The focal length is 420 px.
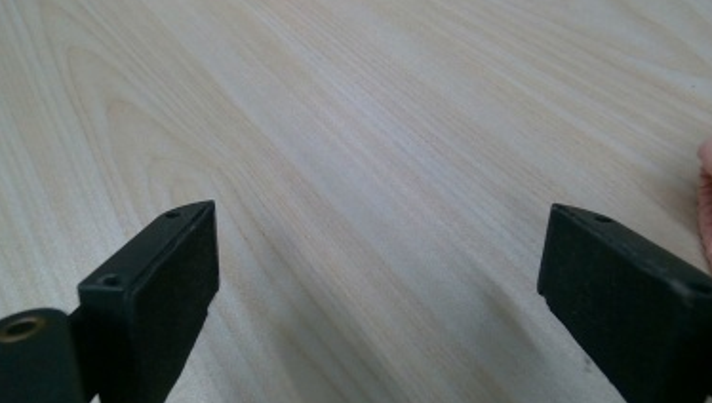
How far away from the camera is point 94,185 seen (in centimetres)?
14.2

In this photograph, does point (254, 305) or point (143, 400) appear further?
point (254, 305)

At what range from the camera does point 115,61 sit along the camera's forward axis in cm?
16.8

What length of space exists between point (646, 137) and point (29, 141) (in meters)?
0.221

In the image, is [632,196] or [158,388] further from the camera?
[632,196]

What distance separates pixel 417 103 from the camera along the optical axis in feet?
0.493

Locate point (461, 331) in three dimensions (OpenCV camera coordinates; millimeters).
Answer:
(29, 36, 116)

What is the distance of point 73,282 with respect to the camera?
126 millimetres

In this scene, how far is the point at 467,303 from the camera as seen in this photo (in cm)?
11.9

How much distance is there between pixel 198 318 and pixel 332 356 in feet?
0.148

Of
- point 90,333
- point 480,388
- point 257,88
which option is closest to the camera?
point 90,333

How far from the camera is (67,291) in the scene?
125 mm

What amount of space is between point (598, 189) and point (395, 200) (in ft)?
0.209

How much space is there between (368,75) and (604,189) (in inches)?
3.51

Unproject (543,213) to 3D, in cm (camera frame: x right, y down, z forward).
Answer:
(5.7, 0.4, 13.0)

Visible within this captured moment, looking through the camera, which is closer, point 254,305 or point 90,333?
point 90,333

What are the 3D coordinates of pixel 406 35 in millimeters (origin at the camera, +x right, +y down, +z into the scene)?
(20, -67, 166)

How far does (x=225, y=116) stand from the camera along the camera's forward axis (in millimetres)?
152

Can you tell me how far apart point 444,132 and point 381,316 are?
67 millimetres

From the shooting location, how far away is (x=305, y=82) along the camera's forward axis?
0.157 m

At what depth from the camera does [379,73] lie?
157mm

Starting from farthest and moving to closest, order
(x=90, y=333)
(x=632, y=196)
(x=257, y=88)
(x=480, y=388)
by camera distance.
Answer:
1. (x=257, y=88)
2. (x=632, y=196)
3. (x=480, y=388)
4. (x=90, y=333)

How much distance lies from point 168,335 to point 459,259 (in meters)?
0.084
